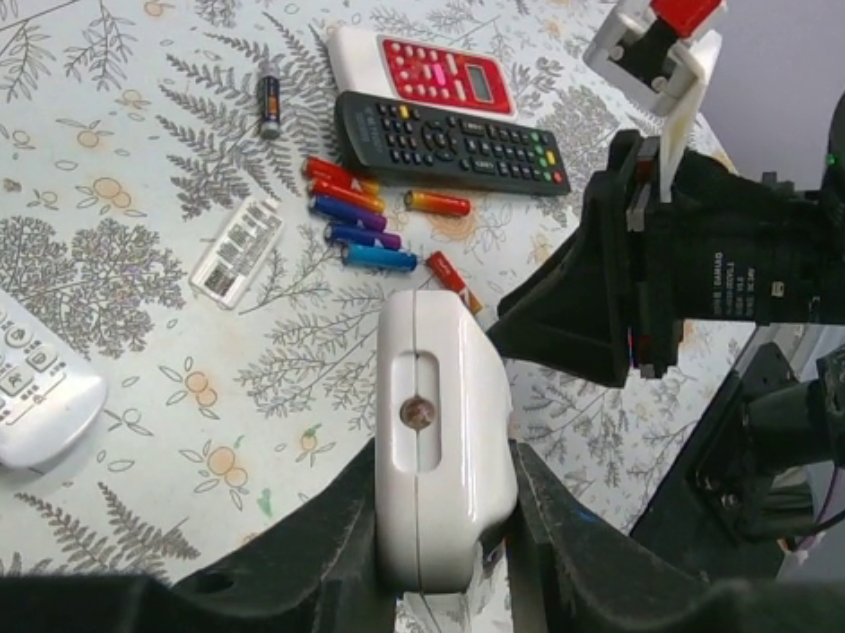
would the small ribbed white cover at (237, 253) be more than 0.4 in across yes
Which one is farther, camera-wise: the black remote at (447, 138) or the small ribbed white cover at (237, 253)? black remote
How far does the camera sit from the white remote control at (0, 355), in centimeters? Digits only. 24.7
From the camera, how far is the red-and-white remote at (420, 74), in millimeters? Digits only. 428
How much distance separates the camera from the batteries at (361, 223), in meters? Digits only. 0.381
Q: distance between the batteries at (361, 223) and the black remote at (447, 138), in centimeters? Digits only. 8.4
